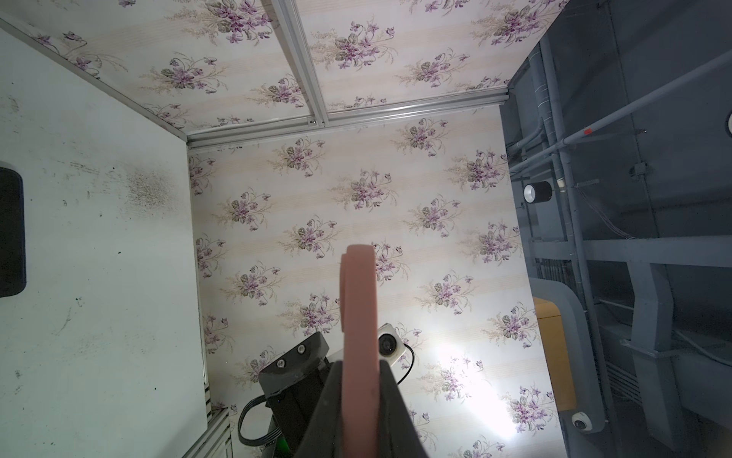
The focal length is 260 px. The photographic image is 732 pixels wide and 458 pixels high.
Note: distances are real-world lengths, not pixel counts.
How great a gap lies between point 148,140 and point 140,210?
15.9 centimetres

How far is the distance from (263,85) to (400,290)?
631 mm

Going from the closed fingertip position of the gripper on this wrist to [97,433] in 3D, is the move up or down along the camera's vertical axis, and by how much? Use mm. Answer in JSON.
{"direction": "down", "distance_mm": 252}

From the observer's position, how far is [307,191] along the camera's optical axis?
0.789 meters

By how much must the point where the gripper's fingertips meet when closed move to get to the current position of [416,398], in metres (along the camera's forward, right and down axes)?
(0.653, 0.162, 0.418)

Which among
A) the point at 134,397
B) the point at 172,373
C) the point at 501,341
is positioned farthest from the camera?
the point at 501,341

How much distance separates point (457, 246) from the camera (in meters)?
0.784

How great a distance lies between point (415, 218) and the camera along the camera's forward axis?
787mm

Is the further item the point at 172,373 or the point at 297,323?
the point at 297,323

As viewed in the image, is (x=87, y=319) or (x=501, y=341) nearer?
(x=87, y=319)

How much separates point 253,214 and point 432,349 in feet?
2.146

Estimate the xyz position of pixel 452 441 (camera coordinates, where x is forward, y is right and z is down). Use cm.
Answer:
(73.3, 26.1, 57.5)

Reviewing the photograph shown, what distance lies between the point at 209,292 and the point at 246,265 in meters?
0.130

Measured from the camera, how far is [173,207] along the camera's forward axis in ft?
2.077

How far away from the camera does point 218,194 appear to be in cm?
78.6

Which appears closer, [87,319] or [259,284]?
[87,319]

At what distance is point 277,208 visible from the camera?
0.786m

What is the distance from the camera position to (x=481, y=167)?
2.614 ft

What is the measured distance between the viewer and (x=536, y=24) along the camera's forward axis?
0.573 meters

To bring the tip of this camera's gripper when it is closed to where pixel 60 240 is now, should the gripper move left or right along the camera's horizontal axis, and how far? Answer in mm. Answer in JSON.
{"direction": "left", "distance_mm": 450}

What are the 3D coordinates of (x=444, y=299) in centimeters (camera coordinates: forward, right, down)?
(77.2, 25.0, 20.7)

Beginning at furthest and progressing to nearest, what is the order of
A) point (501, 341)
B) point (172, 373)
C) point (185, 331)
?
point (501, 341)
point (185, 331)
point (172, 373)

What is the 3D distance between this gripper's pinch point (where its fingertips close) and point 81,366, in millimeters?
538

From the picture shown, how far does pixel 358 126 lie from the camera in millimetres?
796

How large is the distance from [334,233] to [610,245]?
224.8cm

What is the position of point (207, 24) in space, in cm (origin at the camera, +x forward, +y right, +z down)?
(45.7, -27.2, -33.5)

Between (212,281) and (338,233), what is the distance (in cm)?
39.7
